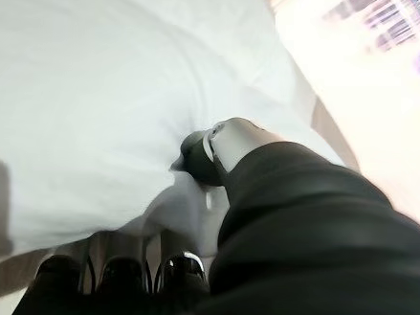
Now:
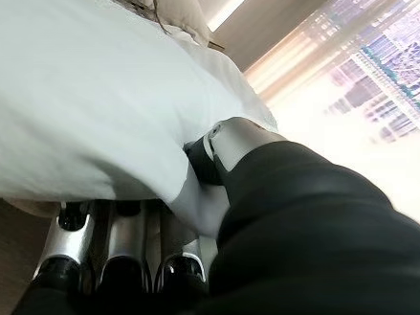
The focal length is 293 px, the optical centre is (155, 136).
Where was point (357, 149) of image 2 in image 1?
[349, 59]
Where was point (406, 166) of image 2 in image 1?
[395, 76]
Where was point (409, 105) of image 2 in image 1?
[412, 9]
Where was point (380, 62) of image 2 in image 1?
out of view
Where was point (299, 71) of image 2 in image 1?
out of view
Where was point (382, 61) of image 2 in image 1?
out of view
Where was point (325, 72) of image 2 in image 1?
out of view
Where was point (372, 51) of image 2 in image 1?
out of view
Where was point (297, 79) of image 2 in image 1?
out of view
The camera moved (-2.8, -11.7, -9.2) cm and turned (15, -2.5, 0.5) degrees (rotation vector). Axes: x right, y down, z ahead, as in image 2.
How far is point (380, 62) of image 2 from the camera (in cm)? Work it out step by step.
In image 1: out of view, so can't triangulate
Depth by eye: about 232.6 cm
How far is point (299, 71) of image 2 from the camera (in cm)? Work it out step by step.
In image 1: out of view, so can't triangulate
Depth by eye: about 279.5 cm
